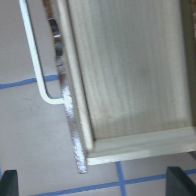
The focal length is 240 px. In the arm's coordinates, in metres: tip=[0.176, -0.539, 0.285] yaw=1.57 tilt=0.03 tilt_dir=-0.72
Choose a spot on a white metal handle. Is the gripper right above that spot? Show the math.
White metal handle: pixel (30, 38)
Spot straight below the gripper: (84, 115)
Offset right in the picture ≈ -0.091 m
Offset up in the picture ≈ 0.108 m
Picture right, in the arm's axes = (cos(yaw), sin(yaw)) = (cos(1.57), sin(1.57)) = (0.001, 1.000)
Picture up, in the arm's axes = (-sin(yaw), cos(yaw)) = (-1.000, 0.001)
Move = offset right × picture right + offset up × picture up = -0.091 × (0.001, 1.000) + 0.108 × (-1.000, 0.001) = (-0.108, -0.091) m
Goal = tip + move = (0.176, -0.539) + (-0.108, -0.091) = (0.068, -0.630) m
Distance to move = √((-0.108)² + (-0.091)²) = 0.141 m
Lined up (within 0.02 m)? 0.141 ≥ 0.02, so no
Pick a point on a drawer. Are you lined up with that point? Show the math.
Drawer: pixel (128, 64)
Spot straight below the gripper: (84, 115)
Offset right in the picture ≈ 0.061 m
Offset up in the picture ≈ 0.062 m
Picture right, in the arm's axes = (cos(yaw), sin(yaw)) = (cos(1.57), sin(1.57)) = (0.001, 1.000)
Picture up, in the arm's axes = (-sin(yaw), cos(yaw)) = (-1.000, 0.001)
Move = offset right × picture right + offset up × picture up = 0.061 × (0.001, 1.000) + 0.062 × (-1.000, 0.001) = (-0.062, 0.061) m
Goal = tip + move = (0.176, -0.539) + (-0.062, 0.061) = (0.114, -0.478) m
Distance to move = √((-0.062)² + 0.061²) = 0.087 m
Lined up (within 0.02 m)? 0.087 ≥ 0.02, so no
